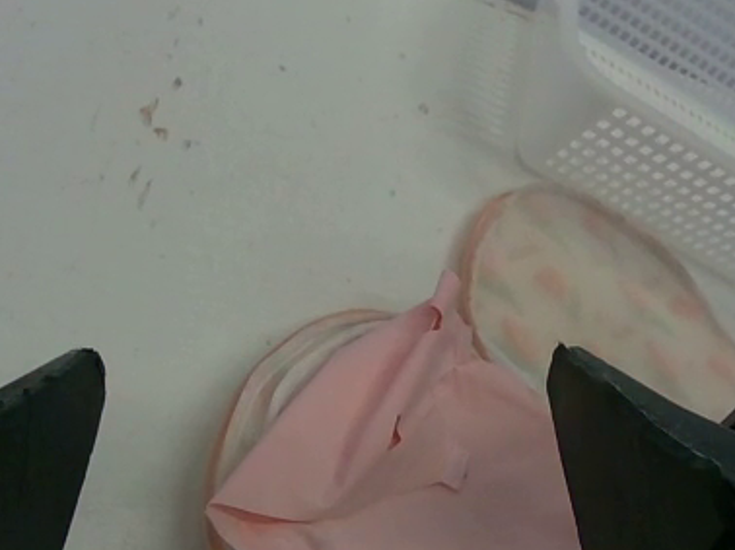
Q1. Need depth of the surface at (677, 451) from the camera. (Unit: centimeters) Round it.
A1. The surface at (677, 451) sits about 9 cm away.

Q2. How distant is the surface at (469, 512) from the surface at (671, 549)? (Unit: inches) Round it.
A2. That's roughly 9 in.

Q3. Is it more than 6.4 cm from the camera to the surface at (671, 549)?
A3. yes

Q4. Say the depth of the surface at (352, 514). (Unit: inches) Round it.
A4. Depth: 11 in.

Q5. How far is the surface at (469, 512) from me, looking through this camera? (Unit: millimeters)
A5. 307 mm from the camera.

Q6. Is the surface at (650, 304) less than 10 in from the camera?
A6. no

